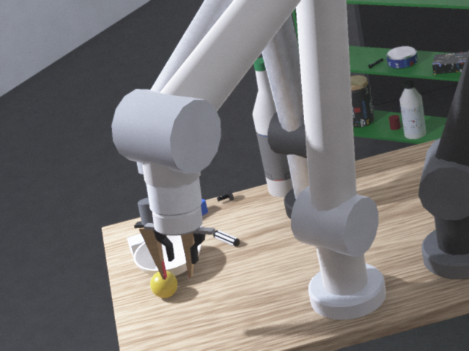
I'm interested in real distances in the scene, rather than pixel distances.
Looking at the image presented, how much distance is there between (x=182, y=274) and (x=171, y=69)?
46.7cm

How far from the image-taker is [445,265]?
6.332ft

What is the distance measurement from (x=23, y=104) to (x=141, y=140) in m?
3.725

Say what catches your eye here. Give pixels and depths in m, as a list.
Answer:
- ball (163, 286): 2.037 m

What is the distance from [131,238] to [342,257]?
529 millimetres

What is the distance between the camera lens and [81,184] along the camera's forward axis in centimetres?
426.6

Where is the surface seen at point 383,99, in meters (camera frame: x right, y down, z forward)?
(0.595, -0.303, 4.358)

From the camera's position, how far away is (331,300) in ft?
6.226

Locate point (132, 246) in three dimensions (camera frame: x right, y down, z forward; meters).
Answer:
(-0.206, 0.144, 2.195)

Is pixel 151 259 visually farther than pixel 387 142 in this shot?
No

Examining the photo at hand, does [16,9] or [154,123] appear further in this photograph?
[16,9]

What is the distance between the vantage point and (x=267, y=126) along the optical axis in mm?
2232

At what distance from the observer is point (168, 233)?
1.539 meters

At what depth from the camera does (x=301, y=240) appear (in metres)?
1.891

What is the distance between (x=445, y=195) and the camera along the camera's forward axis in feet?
6.127

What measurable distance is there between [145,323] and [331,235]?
0.413 metres

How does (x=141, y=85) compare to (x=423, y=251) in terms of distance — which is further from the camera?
(x=141, y=85)

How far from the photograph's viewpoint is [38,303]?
3582 mm
